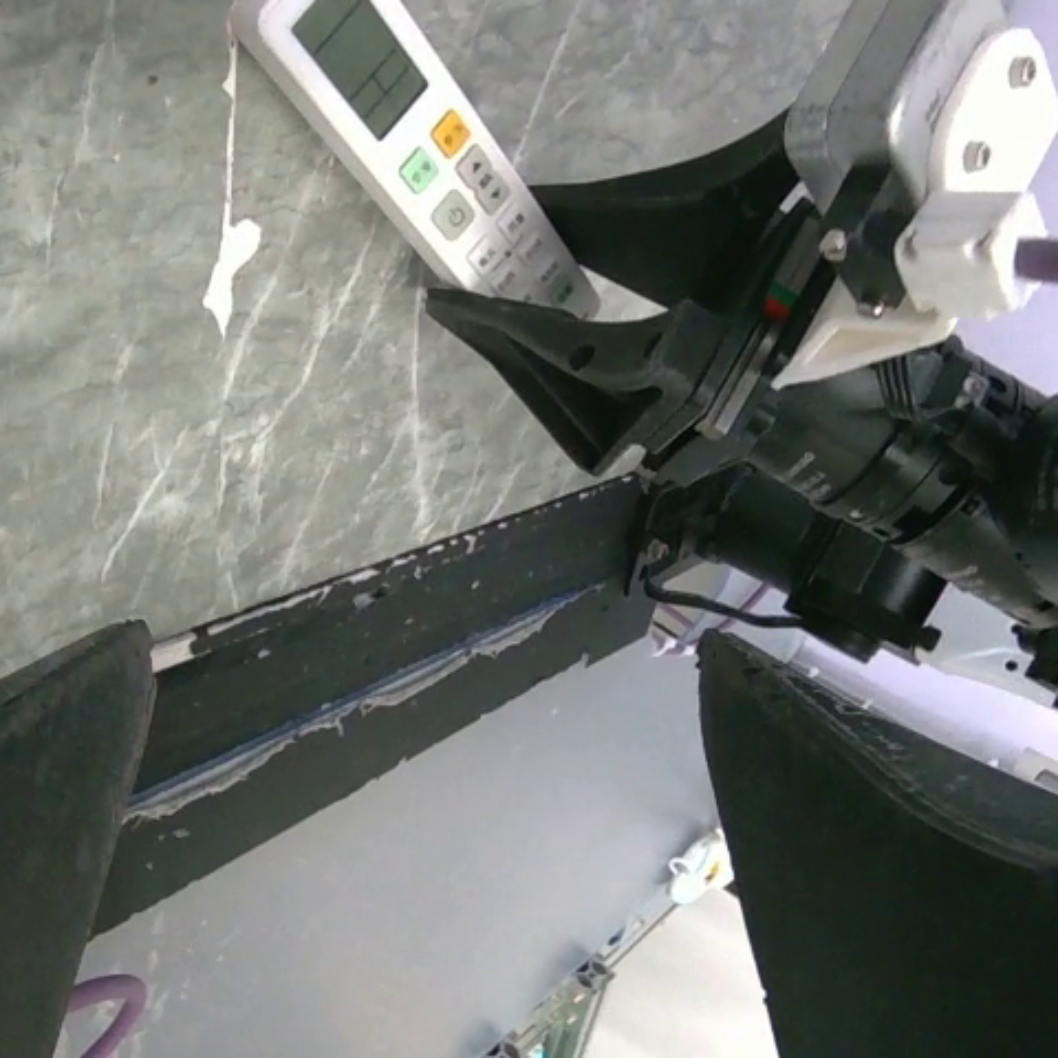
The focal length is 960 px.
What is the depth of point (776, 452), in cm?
25.7
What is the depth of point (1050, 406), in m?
0.233
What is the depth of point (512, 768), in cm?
55.0
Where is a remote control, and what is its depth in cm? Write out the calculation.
Position in the image: (342, 49)
Opposite edges: (370, 193), (473, 107)
Apparent size = √((473 − 370)² + (193 − 107)²) = 134 px
Physical size ≈ 3.8 cm
Distance from the camera = focal length × physical size / apparent size = 960 × 3.8 / 134 = 27.2 cm
